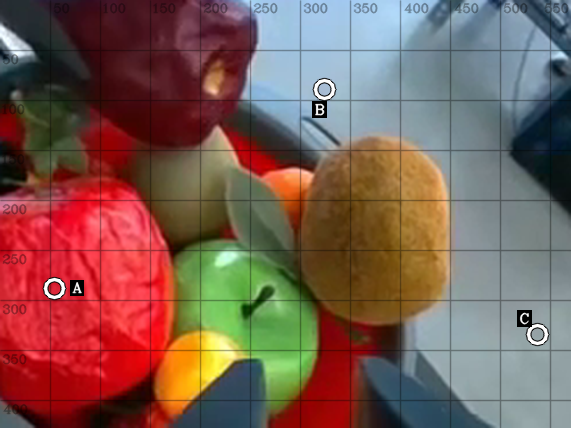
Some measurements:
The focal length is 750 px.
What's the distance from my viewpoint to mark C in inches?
85.0

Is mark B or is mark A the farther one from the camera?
mark B

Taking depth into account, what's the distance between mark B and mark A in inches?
88.2

